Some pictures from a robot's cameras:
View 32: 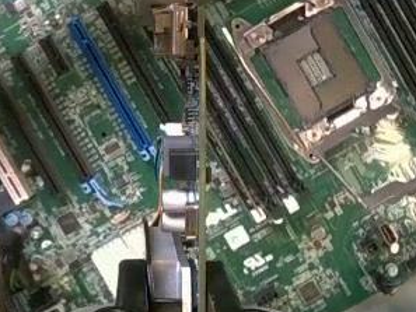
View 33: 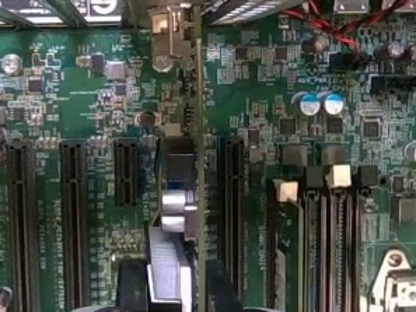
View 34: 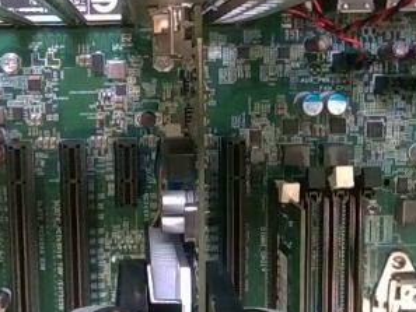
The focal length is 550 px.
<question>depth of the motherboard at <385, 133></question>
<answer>about 0.228 m</answer>
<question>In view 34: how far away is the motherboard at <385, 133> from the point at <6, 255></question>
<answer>about 0.157 m</answer>
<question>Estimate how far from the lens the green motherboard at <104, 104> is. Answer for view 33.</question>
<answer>about 0.212 m</answer>
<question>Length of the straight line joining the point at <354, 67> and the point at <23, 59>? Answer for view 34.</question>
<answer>about 0.126 m</answer>
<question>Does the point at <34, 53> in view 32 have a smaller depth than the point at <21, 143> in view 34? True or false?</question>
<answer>false</answer>
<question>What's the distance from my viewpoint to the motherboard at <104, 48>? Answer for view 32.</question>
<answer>about 0.336 m</answer>
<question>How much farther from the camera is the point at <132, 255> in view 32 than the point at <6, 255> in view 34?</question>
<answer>0.136 m</answer>
